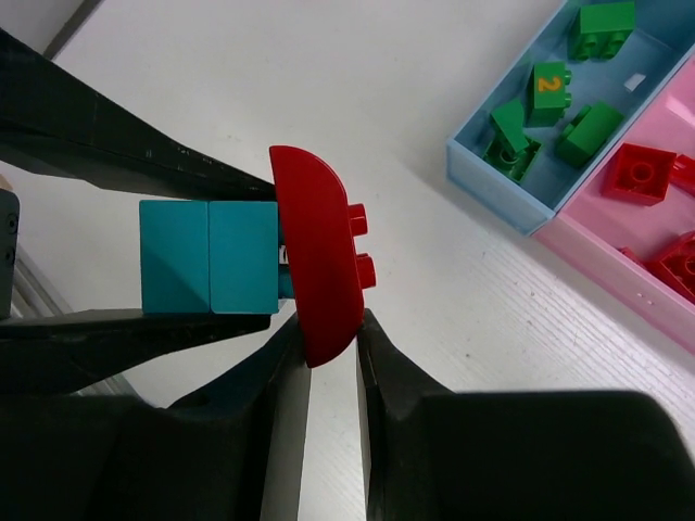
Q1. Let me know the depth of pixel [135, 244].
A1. 37.4 centimeters

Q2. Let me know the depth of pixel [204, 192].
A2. 12.1 centimeters

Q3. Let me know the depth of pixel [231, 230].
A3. 11.9 centimeters

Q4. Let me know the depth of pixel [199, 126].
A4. 37.1 centimeters

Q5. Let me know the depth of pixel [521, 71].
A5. 27.2 centimeters

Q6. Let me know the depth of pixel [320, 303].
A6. 12.2 centimeters

